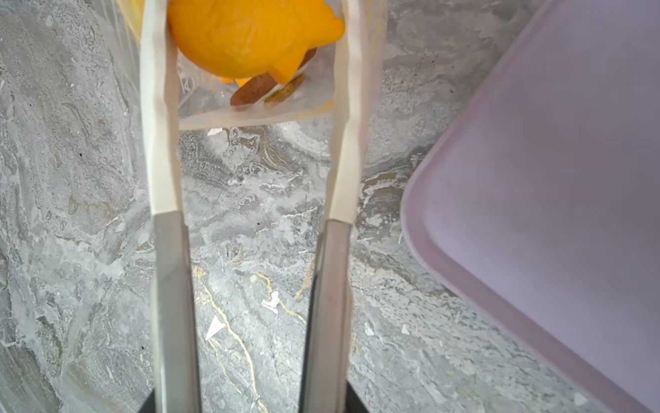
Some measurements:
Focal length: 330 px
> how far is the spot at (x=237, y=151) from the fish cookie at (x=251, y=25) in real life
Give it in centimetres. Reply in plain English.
Between the fish cookie at (x=251, y=25) and the spot at (x=237, y=151), the distance is 13.3 centimetres.
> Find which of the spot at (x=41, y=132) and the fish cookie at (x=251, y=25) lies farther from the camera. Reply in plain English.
Checking the spot at (x=41, y=132) against the fish cookie at (x=251, y=25), the farther from the camera turns out to be the spot at (x=41, y=132).
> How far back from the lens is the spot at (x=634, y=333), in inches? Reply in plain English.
In camera coordinates, the spot at (x=634, y=333) has a depth of 7.2 inches.
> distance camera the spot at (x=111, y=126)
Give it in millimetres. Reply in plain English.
The distance from the camera to the spot at (x=111, y=126) is 249 millimetres.
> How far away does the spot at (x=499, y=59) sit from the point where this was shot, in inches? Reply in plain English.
Along the camera's viewing axis, the spot at (x=499, y=59) is 7.7 inches out.
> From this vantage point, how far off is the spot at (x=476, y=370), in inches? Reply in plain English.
The camera sees the spot at (x=476, y=370) at a depth of 7.7 inches.
